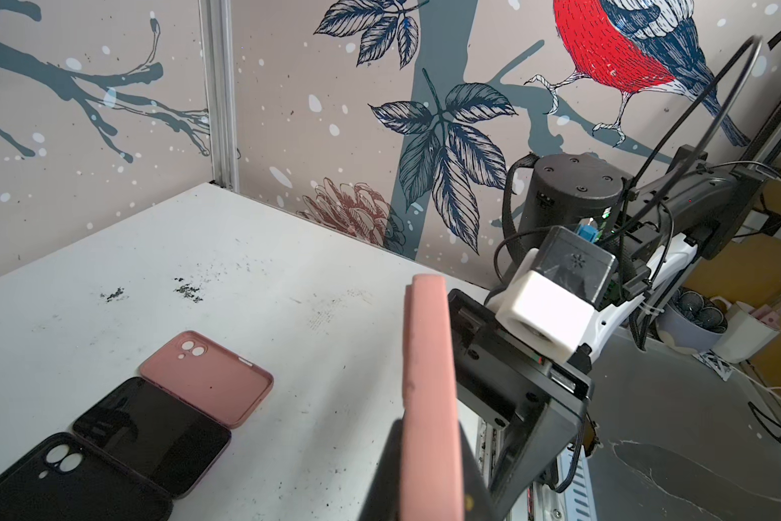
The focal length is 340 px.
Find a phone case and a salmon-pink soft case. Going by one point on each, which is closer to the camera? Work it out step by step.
Phone case: at (157, 434), depth ≈ 37.0 cm
Salmon-pink soft case: at (200, 372), depth ≈ 44.1 cm
Comparison: 37.0 < 44.1
Closer: phone case
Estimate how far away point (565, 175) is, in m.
0.228
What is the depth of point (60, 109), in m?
0.507
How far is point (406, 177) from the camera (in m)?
0.734
